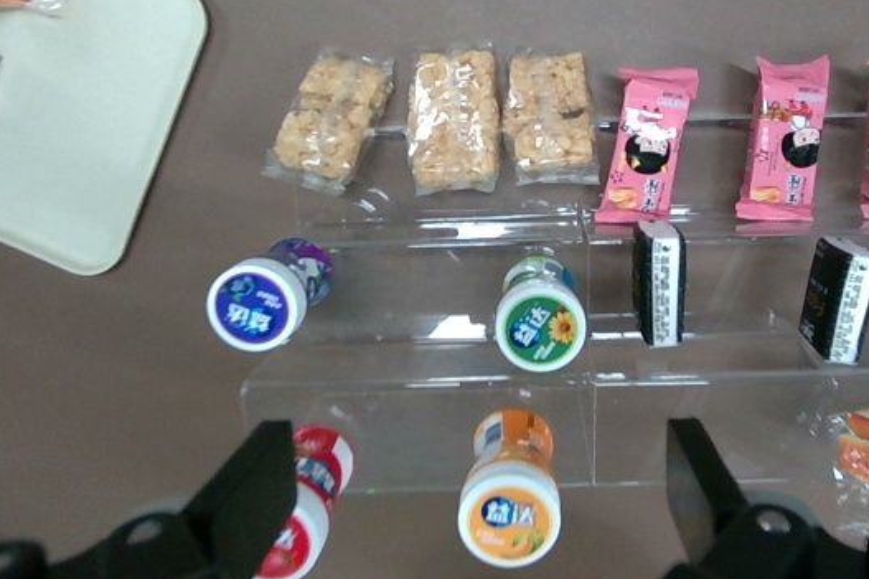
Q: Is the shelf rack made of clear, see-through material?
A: Yes, it's clear.
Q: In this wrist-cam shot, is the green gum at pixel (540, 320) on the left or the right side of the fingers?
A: right
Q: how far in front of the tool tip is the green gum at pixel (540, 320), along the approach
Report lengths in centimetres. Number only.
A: 22.2
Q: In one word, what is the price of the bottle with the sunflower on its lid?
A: Unknown
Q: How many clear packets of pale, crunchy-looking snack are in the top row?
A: There are three of them.
